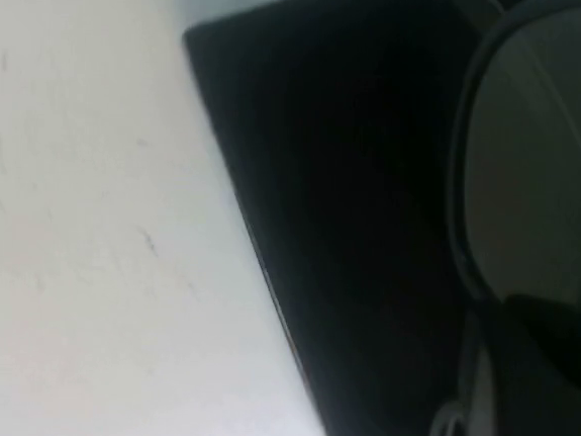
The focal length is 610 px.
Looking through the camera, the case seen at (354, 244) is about 22 cm away.
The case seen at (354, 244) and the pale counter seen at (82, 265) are 10 cm apart.
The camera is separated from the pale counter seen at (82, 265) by 22 cm.
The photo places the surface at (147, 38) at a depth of 21 cm.
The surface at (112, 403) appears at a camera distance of 22 cm.
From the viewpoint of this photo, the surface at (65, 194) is 21 cm away.
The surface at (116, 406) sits 22 cm from the camera.
